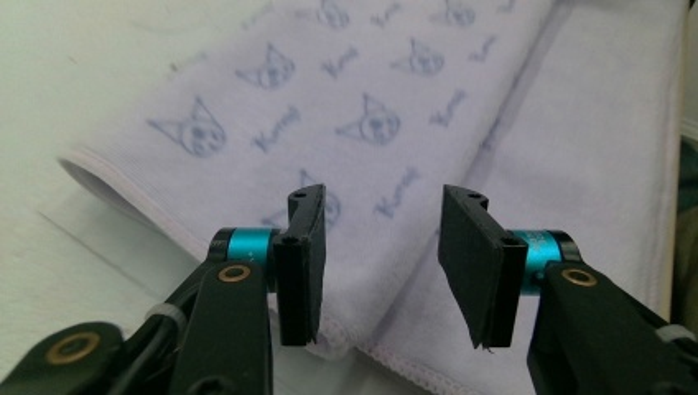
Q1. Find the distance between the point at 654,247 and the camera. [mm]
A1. ~153 mm

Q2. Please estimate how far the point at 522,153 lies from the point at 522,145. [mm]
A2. ~6 mm

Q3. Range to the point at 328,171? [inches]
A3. ~6.5 in

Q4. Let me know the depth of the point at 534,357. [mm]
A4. ~71 mm

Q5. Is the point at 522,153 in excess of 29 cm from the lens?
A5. no

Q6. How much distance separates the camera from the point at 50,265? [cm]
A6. ~13.6 cm

